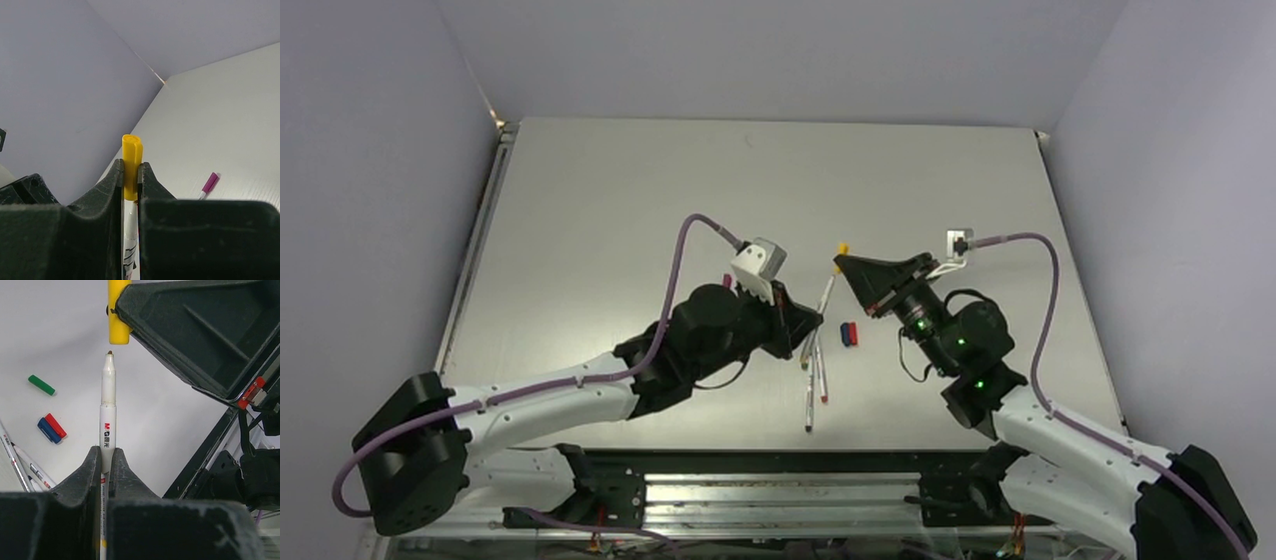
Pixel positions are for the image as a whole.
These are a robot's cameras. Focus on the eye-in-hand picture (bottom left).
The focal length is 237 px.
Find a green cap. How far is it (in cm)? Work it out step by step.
Pixel: (41, 385)
Edge pixels: (29, 376), (54, 393)
Span in the image = √((54 − 29)² + (393 − 376)²) = 30 px
Actual span ≈ 4.4 cm
Depth = focal length × actual span ÷ span in the image = 237 × 4.4 ÷ 30 = 34.8 cm
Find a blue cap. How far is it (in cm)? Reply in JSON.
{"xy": [47, 430], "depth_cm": 33.4}
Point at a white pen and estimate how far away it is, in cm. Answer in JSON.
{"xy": [107, 400], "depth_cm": 13.5}
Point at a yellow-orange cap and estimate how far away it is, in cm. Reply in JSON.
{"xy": [119, 333], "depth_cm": 12.0}
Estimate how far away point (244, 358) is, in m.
0.129
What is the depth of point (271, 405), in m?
0.170
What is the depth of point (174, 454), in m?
0.448
